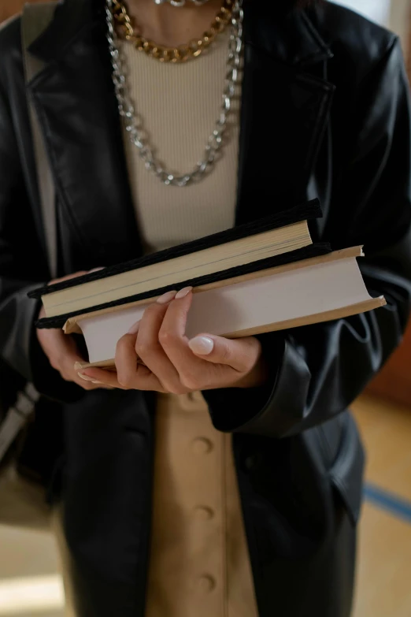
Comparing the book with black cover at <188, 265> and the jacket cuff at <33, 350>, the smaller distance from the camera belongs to the book with black cover.
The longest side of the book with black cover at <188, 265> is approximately 0.190 m.
